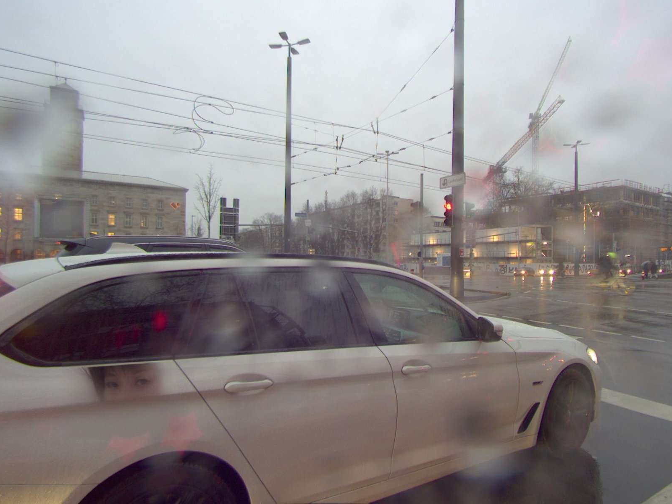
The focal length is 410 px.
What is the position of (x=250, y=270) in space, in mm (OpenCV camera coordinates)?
(-452, 95, 2180)

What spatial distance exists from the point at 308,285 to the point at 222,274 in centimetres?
49

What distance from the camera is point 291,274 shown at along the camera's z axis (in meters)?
2.27

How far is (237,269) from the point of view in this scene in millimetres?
2139

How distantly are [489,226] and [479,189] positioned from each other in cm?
7042

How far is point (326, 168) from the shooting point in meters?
23.2

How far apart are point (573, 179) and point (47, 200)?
59101 millimetres

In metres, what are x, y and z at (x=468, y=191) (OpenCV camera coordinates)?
(4.64, -2.04, 14.55)

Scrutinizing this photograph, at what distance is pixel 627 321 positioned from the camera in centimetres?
953

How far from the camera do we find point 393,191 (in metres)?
15.3

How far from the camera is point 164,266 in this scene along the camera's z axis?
1905mm

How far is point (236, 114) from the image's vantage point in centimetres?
179

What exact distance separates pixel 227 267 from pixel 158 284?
329mm

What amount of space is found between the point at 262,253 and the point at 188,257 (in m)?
0.39

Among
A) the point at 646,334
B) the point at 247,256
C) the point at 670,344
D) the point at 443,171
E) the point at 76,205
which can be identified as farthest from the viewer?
the point at 76,205

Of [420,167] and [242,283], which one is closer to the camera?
[242,283]

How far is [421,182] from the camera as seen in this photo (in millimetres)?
15214

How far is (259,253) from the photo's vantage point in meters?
2.27

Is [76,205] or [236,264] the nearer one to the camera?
[236,264]

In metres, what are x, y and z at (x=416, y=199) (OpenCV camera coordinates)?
(3.09, -1.95, 16.06)

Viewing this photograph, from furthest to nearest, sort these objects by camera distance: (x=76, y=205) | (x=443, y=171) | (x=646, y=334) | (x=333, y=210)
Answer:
(x=76, y=205) > (x=333, y=210) > (x=443, y=171) > (x=646, y=334)

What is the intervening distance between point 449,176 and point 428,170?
2.51 ft
